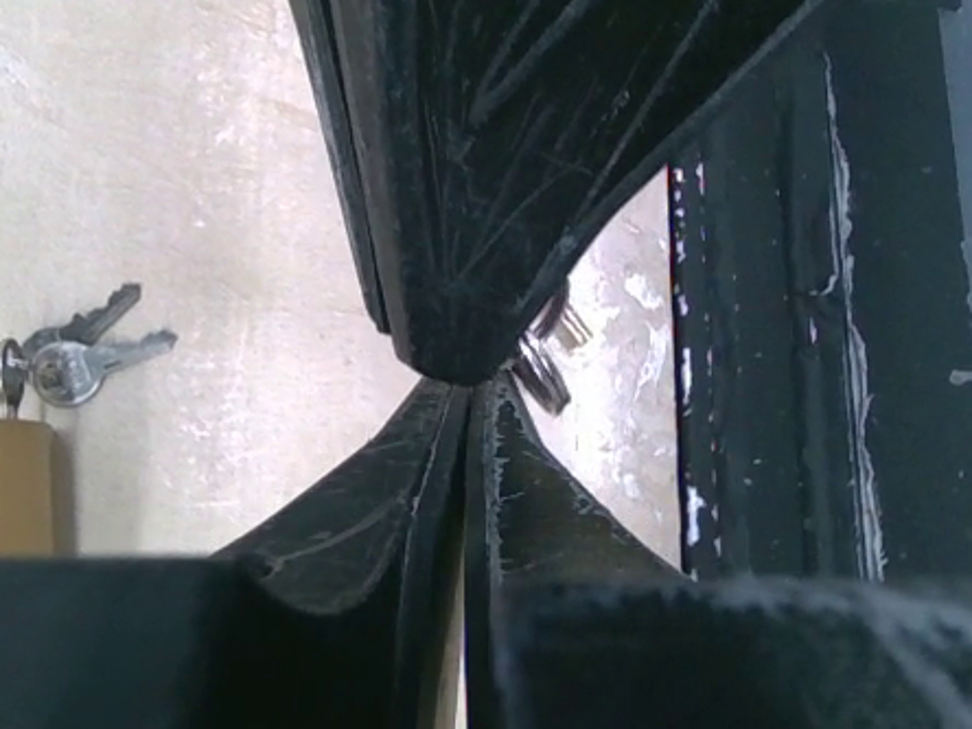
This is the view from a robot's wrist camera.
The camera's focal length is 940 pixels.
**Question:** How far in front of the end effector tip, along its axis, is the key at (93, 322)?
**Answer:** Roughly 8.5cm.

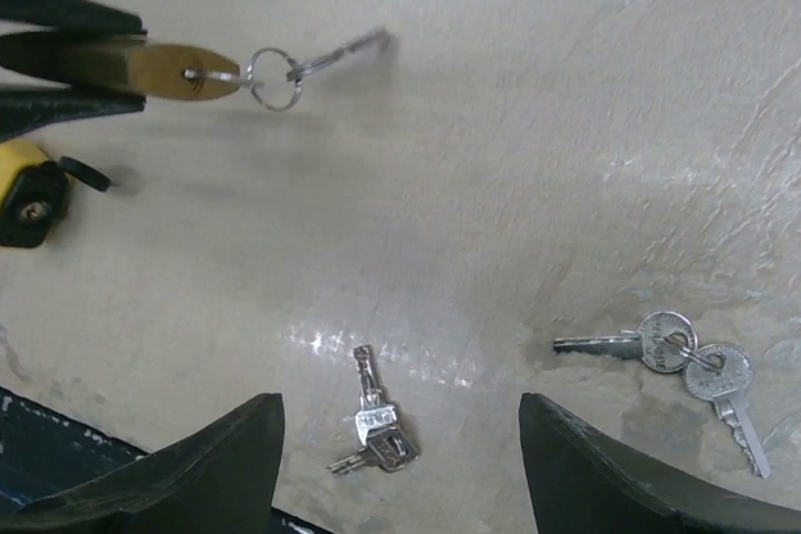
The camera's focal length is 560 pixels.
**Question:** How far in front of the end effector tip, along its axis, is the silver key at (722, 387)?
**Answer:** Roughly 1.9cm.

